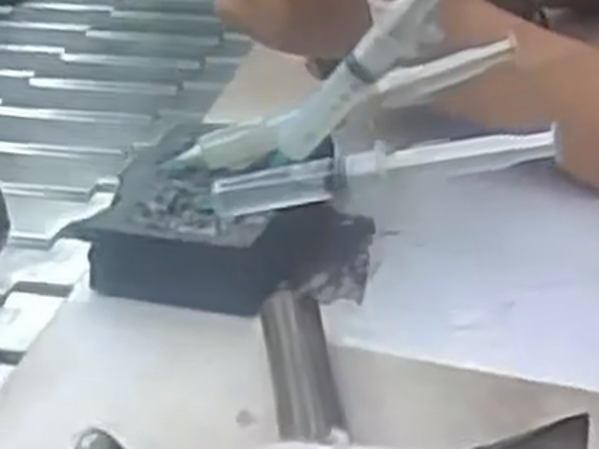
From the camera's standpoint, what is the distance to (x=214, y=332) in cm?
47.4

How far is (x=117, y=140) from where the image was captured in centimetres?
83.8

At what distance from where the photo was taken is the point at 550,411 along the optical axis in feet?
1.406

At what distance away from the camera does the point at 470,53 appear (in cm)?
53.1

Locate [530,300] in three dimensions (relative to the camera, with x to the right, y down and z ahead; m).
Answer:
(0.101, 0.033, 0.499)

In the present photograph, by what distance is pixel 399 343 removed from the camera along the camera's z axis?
18.32 inches

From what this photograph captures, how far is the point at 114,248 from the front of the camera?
481 mm

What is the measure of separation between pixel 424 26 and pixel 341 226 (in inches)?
4.78

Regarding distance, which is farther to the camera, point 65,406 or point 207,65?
point 207,65

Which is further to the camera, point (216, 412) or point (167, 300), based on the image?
point (167, 300)

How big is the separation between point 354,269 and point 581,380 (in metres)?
0.118

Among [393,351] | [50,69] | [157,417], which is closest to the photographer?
[157,417]

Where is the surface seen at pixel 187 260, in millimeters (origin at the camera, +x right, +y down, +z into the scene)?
(-47, 15, 475)

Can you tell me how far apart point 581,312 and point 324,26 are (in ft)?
0.653

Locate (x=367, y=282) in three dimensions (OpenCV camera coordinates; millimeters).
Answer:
(30, 26, 506)

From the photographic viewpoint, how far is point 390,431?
41.8 centimetres

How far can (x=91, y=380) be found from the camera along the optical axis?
0.431m

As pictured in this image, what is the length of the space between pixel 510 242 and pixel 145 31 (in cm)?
57.2

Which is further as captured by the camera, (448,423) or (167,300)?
(167,300)

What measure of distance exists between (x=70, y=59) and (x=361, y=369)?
23.04 inches

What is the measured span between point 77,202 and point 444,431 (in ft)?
1.191

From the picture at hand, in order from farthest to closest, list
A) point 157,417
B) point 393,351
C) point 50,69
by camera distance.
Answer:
point 50,69 > point 393,351 > point 157,417

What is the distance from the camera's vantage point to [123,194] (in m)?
0.510
